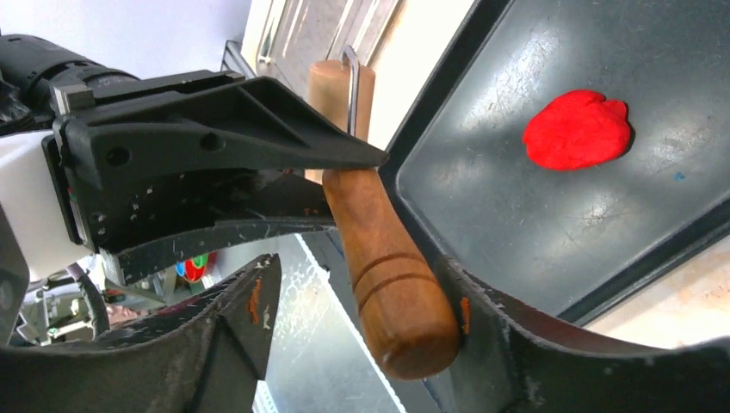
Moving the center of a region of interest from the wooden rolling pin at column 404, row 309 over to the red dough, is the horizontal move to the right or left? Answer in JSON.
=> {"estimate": "right"}
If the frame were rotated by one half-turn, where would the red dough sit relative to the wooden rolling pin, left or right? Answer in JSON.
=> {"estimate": "left"}
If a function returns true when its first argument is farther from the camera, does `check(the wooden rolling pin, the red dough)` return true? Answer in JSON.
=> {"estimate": "no"}
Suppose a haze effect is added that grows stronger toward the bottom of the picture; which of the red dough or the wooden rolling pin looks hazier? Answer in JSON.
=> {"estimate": "the wooden rolling pin"}
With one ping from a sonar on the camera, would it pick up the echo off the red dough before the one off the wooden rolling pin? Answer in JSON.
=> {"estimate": "no"}
